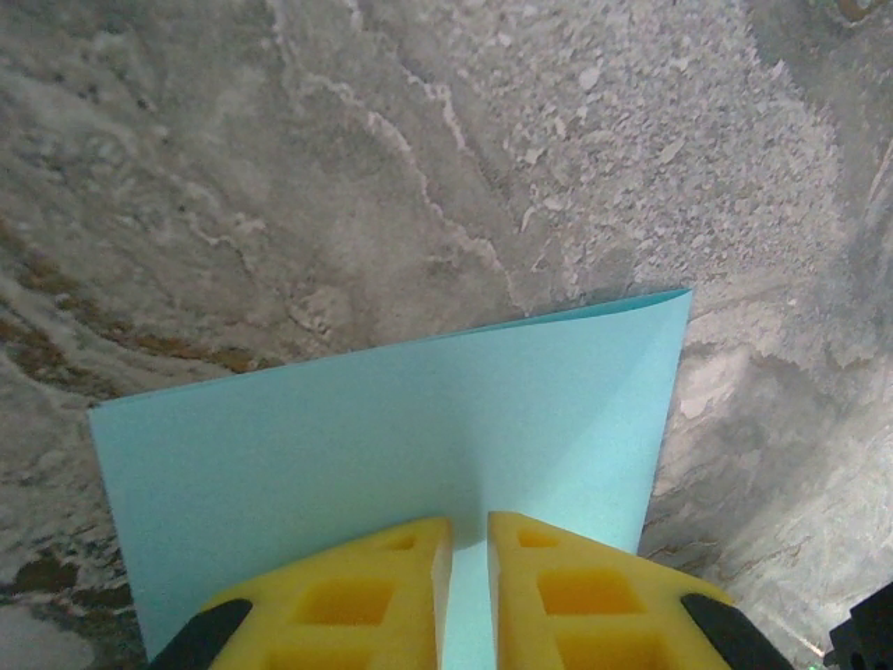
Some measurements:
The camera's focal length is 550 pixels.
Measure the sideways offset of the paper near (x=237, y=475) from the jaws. 27 mm left.
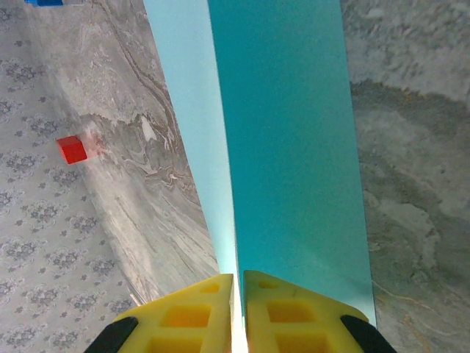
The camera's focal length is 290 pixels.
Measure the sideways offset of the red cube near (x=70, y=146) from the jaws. 260 mm left.
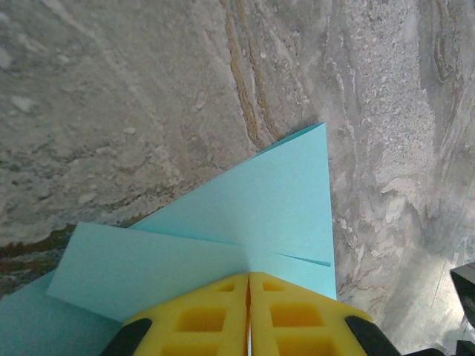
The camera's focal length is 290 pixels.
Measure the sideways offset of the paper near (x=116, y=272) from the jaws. 28 mm left.
